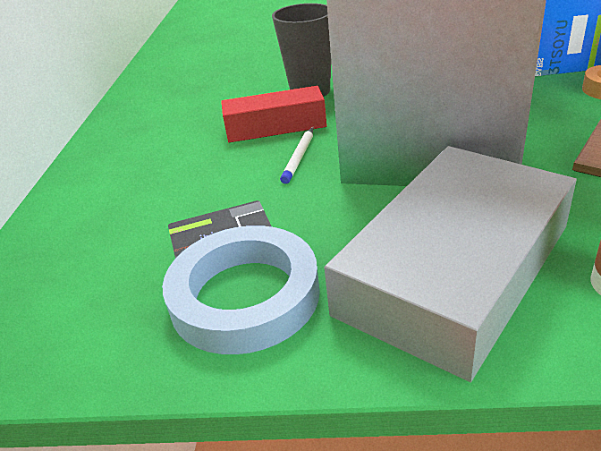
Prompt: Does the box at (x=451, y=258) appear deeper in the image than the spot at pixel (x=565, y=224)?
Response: no

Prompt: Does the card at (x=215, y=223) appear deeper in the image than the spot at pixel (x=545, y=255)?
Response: yes

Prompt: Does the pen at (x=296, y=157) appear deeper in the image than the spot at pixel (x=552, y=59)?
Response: no

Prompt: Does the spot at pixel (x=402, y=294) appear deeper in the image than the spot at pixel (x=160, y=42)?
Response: no

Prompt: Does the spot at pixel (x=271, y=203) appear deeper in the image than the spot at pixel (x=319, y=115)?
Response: no

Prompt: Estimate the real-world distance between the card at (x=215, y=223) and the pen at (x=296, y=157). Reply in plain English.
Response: 11.7 cm or so.

